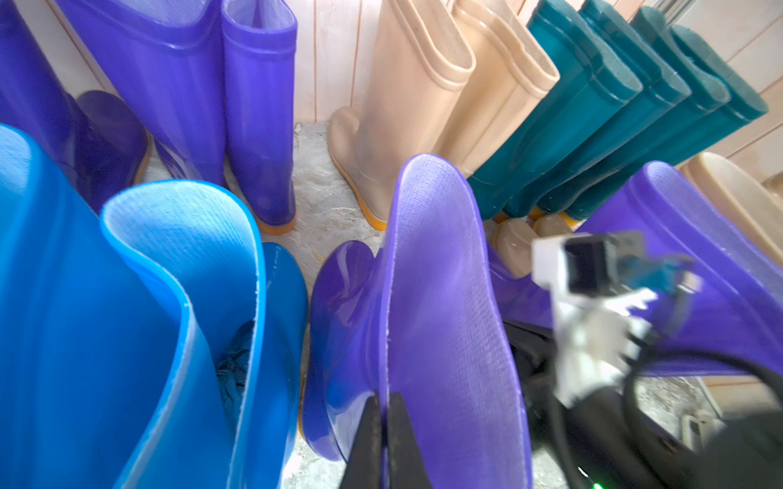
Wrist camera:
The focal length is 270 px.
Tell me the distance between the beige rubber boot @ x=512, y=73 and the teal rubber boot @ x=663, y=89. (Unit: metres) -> approx 0.172 metres
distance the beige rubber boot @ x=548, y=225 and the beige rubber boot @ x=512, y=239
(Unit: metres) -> They're about 0.081 metres apart.
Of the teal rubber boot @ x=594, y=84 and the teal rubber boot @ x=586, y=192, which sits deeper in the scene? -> The teal rubber boot @ x=586, y=192 is deeper.
